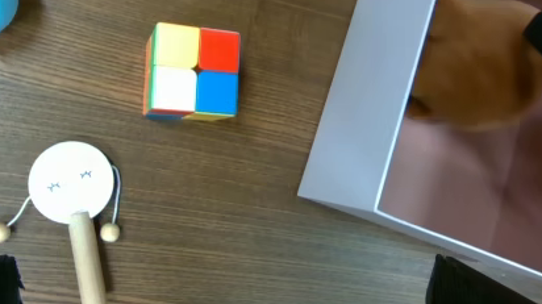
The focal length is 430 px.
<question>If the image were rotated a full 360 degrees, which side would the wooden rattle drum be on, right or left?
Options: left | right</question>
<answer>left</answer>
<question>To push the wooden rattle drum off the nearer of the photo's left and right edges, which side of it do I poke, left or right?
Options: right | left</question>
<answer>right</answer>
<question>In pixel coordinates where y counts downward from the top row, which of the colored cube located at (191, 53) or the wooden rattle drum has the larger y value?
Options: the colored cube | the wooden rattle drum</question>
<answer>the wooden rattle drum</answer>
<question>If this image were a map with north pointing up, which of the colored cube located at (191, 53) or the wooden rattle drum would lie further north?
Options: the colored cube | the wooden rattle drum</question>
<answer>the colored cube</answer>
